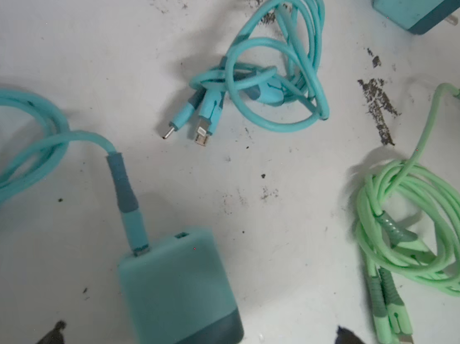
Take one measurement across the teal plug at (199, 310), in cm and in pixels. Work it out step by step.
Actual span ≈ 4.0 cm
Edge pixels: (135, 333), (234, 298)
Span in the image = √((234 - 135)² + (333 - 298)²) = 105 px
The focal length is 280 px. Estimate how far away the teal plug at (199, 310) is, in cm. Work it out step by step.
Distance = focal length × actual span / span in the image = 280 × 4.0 / 105 = 10.7 cm
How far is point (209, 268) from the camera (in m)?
0.111
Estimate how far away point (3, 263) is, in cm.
12.0
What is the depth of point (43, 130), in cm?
13.3
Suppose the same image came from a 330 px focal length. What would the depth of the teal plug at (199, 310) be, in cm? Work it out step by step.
Distance = focal length × actual span / span in the image = 330 × 4.0 / 105 = 12.6 cm
